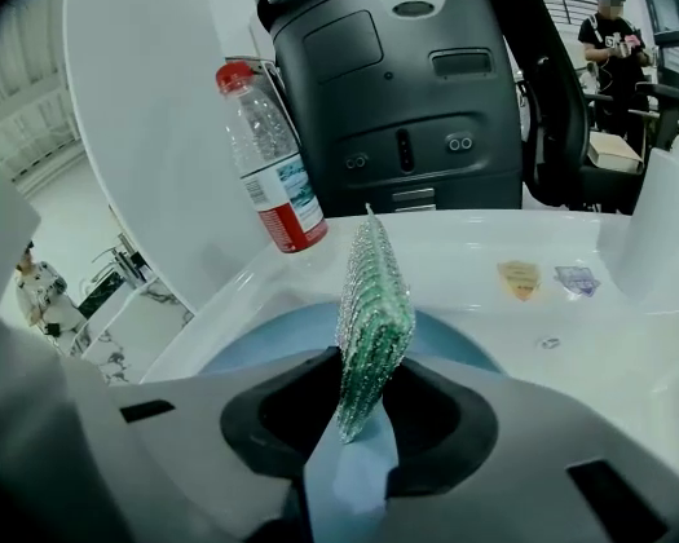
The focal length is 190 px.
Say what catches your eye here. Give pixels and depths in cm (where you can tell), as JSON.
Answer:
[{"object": "black machine", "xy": [408, 91], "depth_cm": 27.1}, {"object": "scrubber", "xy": [371, 303]}]

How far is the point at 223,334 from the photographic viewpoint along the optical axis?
202 millimetres

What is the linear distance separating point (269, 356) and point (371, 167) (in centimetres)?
41.7

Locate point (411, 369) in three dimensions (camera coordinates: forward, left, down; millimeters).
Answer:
(80, -31, 44)

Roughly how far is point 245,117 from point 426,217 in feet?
0.688

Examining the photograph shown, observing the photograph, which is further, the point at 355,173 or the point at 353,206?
the point at 353,206

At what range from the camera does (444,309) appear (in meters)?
0.144

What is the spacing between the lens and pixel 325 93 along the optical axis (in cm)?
32.9

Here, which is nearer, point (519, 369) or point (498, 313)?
point (519, 369)

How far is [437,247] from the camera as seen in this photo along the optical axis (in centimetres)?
17.8

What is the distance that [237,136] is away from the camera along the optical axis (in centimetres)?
14.6

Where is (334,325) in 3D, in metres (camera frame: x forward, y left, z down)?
(0.172, 0.005, 0.048)

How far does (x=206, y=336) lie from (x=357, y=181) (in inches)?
16.80

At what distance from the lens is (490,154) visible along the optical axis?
0.295 meters

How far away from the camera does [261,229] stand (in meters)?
0.337

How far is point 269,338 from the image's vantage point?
0.183 meters

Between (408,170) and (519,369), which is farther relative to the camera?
(408,170)

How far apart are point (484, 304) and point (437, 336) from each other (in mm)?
52
